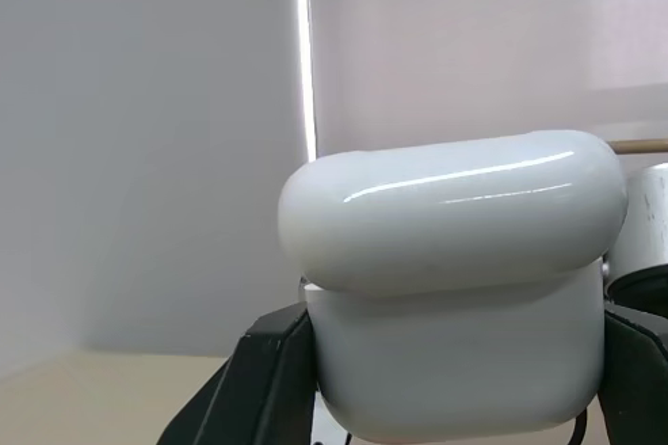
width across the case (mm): 47
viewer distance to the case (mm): 85
